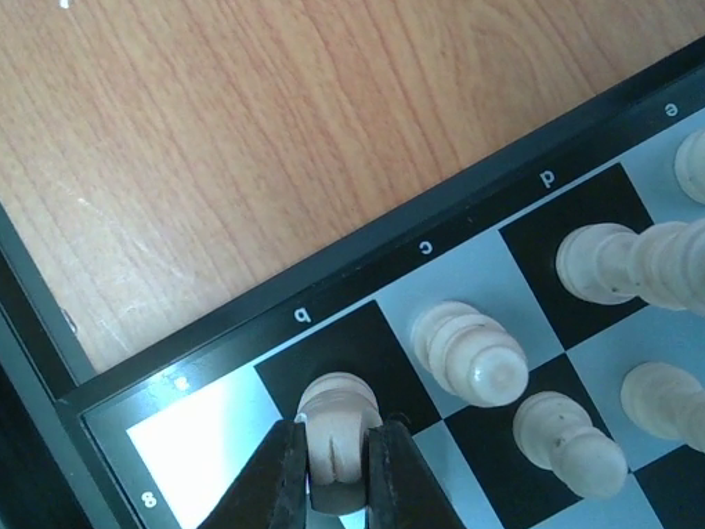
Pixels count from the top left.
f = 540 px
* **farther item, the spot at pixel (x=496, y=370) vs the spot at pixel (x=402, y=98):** The spot at pixel (x=402, y=98).
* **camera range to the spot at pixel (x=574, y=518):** 12.4 centimetres.
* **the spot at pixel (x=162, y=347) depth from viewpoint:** 12.3 centimetres.
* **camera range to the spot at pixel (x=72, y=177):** 13.7 centimetres.
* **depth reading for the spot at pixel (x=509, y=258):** 12.3 centimetres.
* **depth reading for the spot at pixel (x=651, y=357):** 12.4 centimetres.
